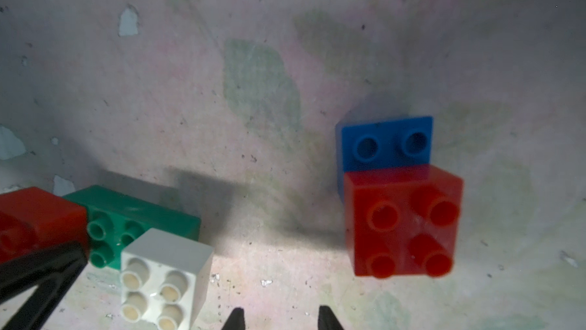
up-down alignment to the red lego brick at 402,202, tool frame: Up: 5.4 centimeters.
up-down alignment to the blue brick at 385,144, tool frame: Up: 6.5 centimeters.
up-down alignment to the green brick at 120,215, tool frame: Up: 2.9 centimeters.
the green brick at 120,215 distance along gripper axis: 2.6 centimeters.
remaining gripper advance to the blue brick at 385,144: 1.5 centimeters.
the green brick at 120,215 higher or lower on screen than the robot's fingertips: Higher.
